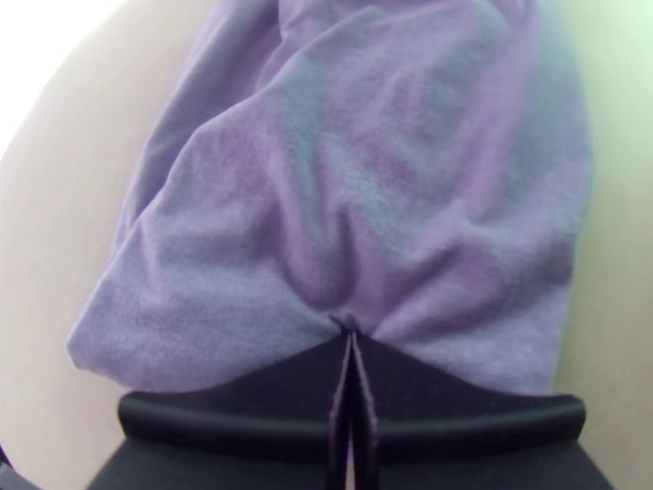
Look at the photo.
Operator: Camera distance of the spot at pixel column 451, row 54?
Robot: Roughly 0.108 m
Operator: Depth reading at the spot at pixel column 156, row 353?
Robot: Roughly 0.096 m
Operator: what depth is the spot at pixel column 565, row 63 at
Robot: Roughly 0.107 m
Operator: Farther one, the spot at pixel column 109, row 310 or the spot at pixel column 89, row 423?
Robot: The spot at pixel column 89, row 423
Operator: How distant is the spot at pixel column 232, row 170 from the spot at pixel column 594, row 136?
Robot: Roughly 0.170 m
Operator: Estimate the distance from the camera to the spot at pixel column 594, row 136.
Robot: Roughly 0.129 m
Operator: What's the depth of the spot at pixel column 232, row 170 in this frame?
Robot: Roughly 0.110 m
